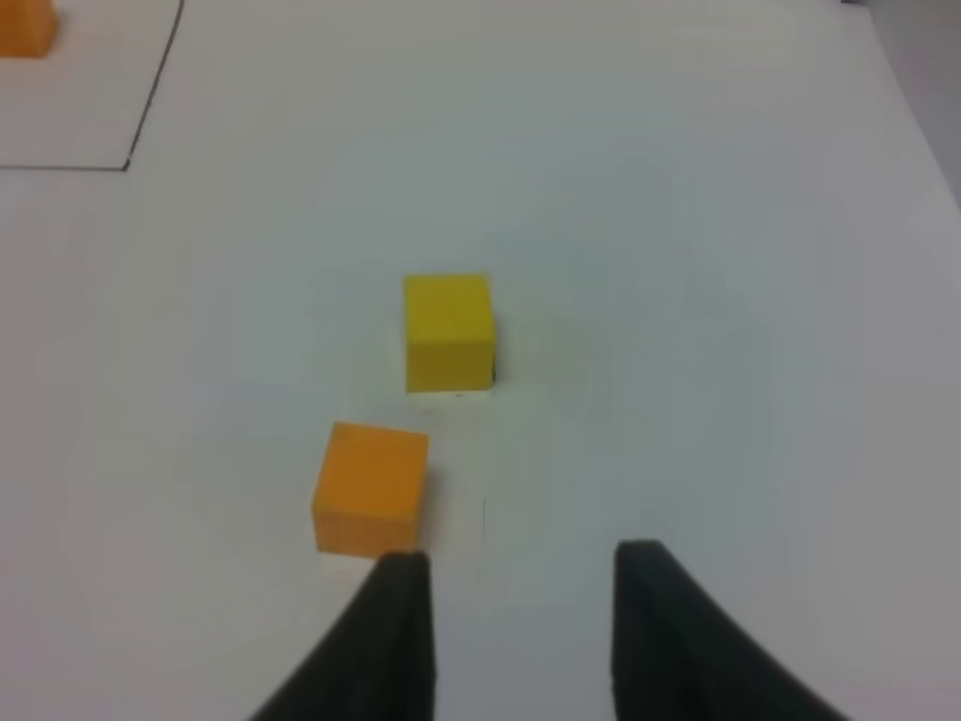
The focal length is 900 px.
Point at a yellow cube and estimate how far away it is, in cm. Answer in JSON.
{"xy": [448, 331], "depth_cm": 40.2}
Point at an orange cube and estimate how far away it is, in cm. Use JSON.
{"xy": [370, 488], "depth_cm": 35.4}
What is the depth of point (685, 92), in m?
0.596
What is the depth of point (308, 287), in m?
0.468
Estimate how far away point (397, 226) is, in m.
0.501
